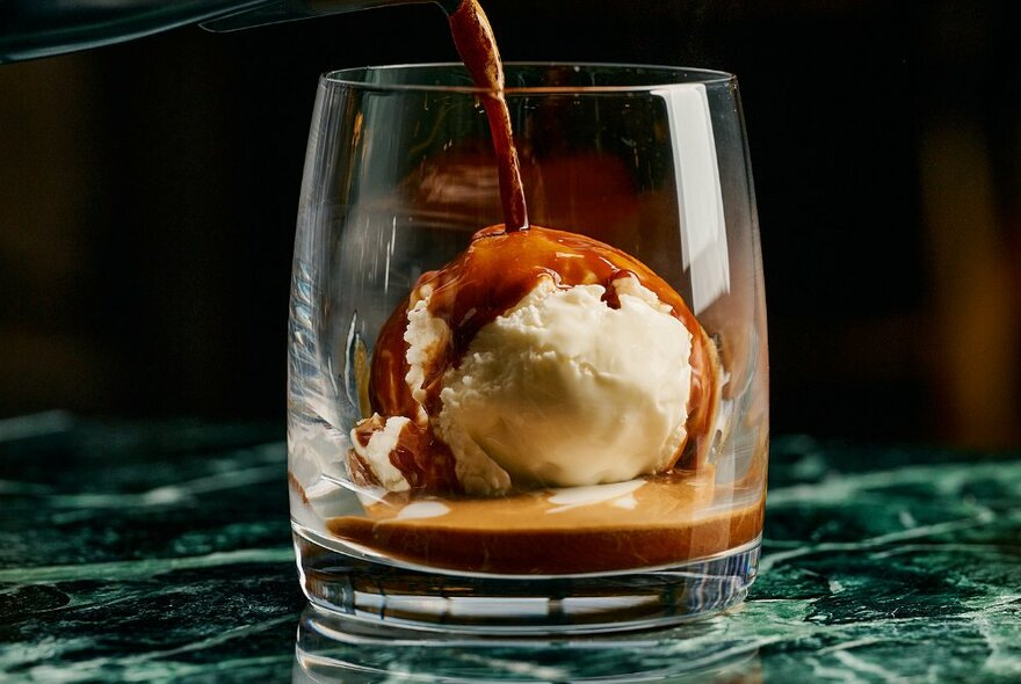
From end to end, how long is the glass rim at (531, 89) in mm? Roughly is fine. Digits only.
75
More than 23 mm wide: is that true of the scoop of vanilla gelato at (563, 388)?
yes
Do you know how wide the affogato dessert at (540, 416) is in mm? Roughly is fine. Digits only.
59
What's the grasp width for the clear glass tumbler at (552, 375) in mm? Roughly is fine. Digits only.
81
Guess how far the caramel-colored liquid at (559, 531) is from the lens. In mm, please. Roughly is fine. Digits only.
370
